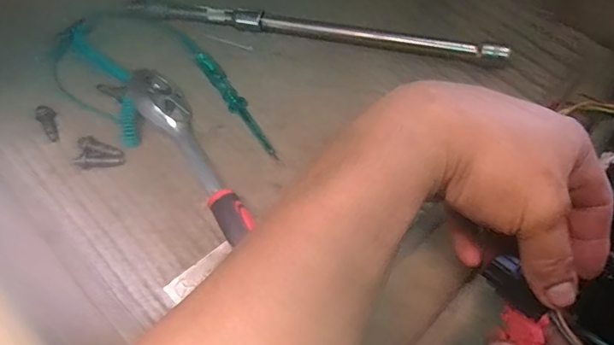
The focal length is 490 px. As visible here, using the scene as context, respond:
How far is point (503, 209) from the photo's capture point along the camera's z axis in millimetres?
212

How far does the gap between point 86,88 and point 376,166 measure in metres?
0.39

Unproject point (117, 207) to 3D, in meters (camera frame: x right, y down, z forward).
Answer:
(-0.152, 0.028, 0.394)

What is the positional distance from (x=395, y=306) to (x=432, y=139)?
20.8cm

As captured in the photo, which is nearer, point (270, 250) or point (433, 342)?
point (270, 250)

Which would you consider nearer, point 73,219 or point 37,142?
point 73,219

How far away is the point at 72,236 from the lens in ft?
1.19

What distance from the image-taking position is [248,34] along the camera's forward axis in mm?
501

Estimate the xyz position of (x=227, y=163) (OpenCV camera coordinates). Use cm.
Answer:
(-7.0, -0.8, 42.6)

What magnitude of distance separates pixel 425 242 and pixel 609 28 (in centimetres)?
28.3

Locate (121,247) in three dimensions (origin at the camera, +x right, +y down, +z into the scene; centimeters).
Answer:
(-14.2, 5.7, 37.4)

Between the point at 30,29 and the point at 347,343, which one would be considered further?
the point at 30,29

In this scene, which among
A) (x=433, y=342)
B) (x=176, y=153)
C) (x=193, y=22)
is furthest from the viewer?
(x=193, y=22)

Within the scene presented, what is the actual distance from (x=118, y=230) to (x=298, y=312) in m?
0.25

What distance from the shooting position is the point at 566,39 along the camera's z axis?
47.7 centimetres

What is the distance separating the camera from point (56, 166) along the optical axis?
0.42 meters

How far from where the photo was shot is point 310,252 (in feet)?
0.60

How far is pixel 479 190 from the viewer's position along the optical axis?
0.21m

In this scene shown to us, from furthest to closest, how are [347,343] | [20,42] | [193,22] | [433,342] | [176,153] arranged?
1. [20,42]
2. [193,22]
3. [176,153]
4. [433,342]
5. [347,343]

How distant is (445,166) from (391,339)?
8.01 inches

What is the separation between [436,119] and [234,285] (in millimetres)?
104

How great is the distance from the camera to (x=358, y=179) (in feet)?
0.63

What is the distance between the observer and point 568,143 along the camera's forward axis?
8.68 inches
